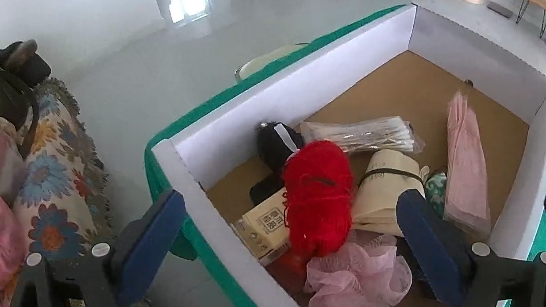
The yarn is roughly 60 mm across.
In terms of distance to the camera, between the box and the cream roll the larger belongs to the box.
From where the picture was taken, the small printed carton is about 257 mm away.
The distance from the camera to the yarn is 229 mm.
